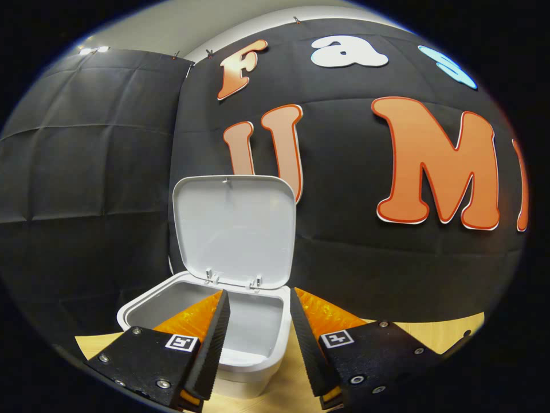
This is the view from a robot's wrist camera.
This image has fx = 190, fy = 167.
Guess how far the surface at (210,109) is from the lens. Use millimetres. 588 mm
How far away from the viewer does the surface at (239,112) sit? Use millimetres. 521 mm
I'd like the distance from the camera to the surface at (145,206). Use millimetres. 555 mm
From the camera, how far is the surface at (360,324)? Use millimetres. 76 mm
So is the surface at (287,214) further from the camera than 200 mm, would you say? yes
Please compare the surface at (372,169) and the surface at (144,149) and say which is nearer to the camera. the surface at (372,169)
distance from the surface at (210,109) to the surface at (239,112)? Use millimetres. 168 mm
